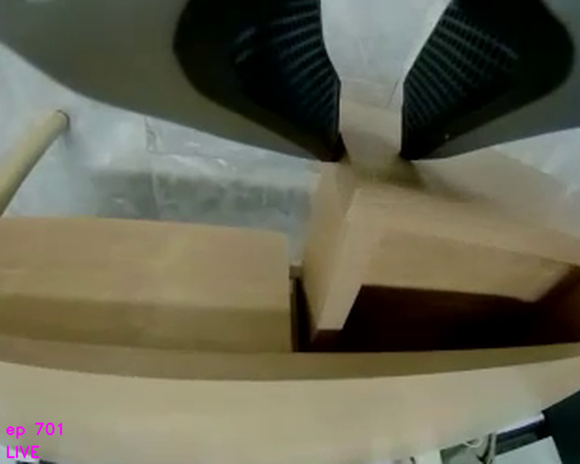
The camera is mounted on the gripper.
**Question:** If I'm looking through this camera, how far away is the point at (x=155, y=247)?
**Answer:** 201 mm

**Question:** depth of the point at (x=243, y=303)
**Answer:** 170 mm

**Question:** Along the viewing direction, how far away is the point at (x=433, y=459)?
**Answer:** 642 mm

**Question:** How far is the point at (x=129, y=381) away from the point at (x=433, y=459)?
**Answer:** 1007 mm

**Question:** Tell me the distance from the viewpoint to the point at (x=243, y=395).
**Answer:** 134 mm

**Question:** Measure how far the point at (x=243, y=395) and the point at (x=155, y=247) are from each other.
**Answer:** 121 mm

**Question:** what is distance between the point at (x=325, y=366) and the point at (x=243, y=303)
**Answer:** 65 mm

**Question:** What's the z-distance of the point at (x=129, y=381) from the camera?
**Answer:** 119 mm

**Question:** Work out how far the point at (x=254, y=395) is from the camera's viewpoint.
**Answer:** 134 mm

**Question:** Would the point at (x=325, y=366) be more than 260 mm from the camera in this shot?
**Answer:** No

